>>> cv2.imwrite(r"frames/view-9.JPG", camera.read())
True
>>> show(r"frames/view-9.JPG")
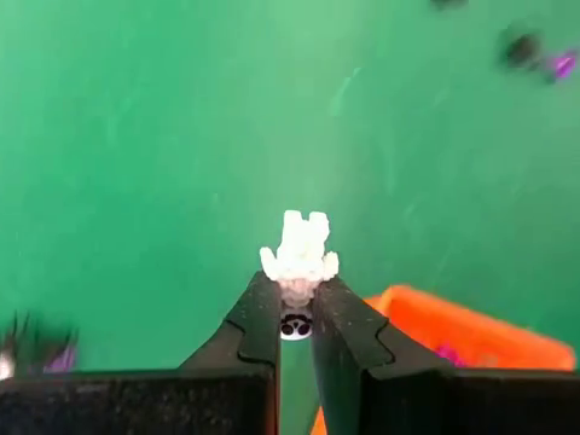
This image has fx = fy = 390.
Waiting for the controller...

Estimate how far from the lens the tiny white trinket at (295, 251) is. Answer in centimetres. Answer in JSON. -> {"answer_cm": 10.2}
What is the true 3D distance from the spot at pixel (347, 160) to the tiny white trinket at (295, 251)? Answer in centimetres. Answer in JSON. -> {"answer_cm": 15.8}
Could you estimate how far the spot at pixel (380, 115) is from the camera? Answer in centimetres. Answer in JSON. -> {"answer_cm": 25.6}
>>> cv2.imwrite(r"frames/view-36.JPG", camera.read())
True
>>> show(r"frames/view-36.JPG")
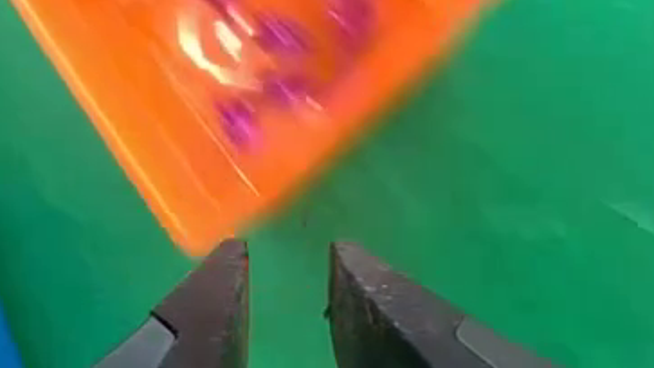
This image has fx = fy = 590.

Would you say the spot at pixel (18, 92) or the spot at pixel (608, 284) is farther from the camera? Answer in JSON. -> {"answer": "spot at pixel (18, 92)"}
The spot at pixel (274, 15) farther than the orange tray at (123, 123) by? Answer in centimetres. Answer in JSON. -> {"answer_cm": 4.4}
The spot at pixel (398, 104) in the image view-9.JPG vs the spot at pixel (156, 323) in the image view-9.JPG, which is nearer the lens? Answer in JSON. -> {"answer": "spot at pixel (156, 323) in the image view-9.JPG"}
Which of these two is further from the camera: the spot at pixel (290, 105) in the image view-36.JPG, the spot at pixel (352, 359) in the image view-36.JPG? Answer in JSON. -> {"answer": "spot at pixel (290, 105) in the image view-36.JPG"}
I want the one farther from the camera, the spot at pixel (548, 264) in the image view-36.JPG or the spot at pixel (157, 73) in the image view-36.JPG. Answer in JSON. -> {"answer": "spot at pixel (157, 73) in the image view-36.JPG"}
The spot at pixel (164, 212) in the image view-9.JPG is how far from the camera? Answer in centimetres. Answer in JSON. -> {"answer_cm": 22.1}
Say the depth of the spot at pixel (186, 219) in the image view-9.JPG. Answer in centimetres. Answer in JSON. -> {"answer_cm": 22.4}
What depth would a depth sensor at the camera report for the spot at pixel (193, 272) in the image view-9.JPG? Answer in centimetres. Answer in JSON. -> {"answer_cm": 22.3}
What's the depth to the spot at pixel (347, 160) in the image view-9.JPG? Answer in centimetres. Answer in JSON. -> {"answer_cm": 24.9}
